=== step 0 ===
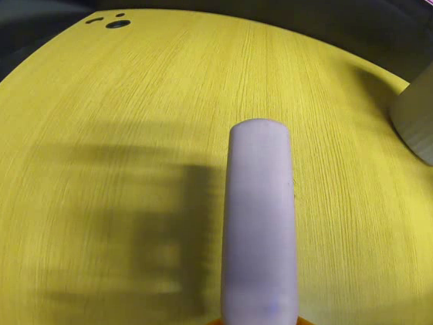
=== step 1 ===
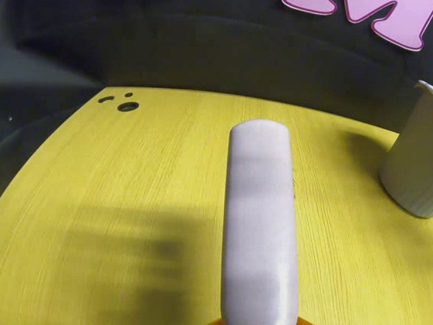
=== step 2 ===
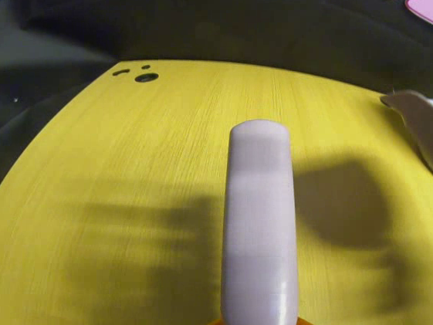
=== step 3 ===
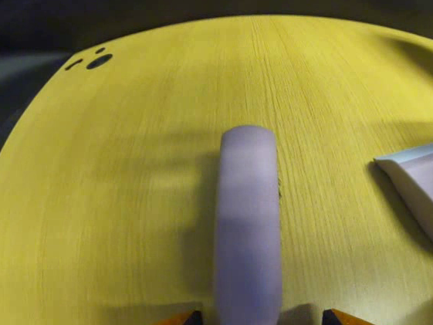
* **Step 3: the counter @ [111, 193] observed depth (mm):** 203
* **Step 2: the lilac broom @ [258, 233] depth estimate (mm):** 114
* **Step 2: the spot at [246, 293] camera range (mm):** 97
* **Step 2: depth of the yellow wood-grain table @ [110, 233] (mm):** 233
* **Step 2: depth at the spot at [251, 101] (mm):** 429
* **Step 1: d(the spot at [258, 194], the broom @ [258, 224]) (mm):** 18
